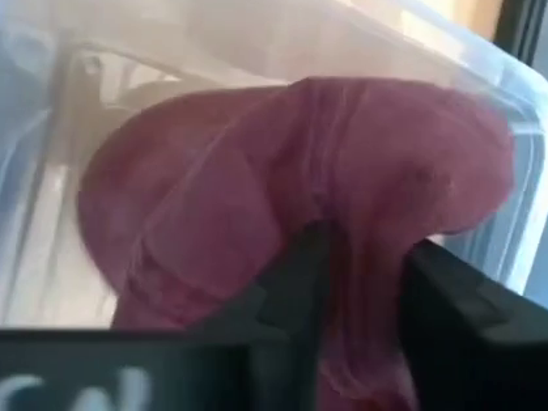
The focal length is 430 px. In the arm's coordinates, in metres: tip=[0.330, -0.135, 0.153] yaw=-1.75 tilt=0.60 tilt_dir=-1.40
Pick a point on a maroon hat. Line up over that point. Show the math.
Maroon hat: pixel (281, 214)
Spot straight below the gripper: (175, 167)
Gap right in the picture ≈ -0.016 m (as if seen from straight overhead; perspective puts the point's pixel right of the landing spot)
Gap up in the picture ≈ 0.008 m (as if seen from straight overhead; perspective puts the point's pixel below the landing spot)
Picture right, in the arm's axes = (cos(yaw), sin(yaw)) = (cos(-1.75), sin(-1.75)) = (-0.178, -0.984)
Picture up, in the arm's axes = (-sin(yaw), cos(yaw)) = (0.984, -0.178)
Move = gap right * picture right + gap up * picture up = -0.016 * (-0.178, -0.984) + 0.008 * (0.984, -0.178) = (0.011, 0.014) m
Target = tip + move = (0.330, -0.135) + (0.011, 0.014) = (0.341, -0.121) m
Length of the move = sqrt(0.011^2 + 0.014^2) = 0.018 m
Already lined up (within 0.02 m)? 0.018 < 0.02, so yes
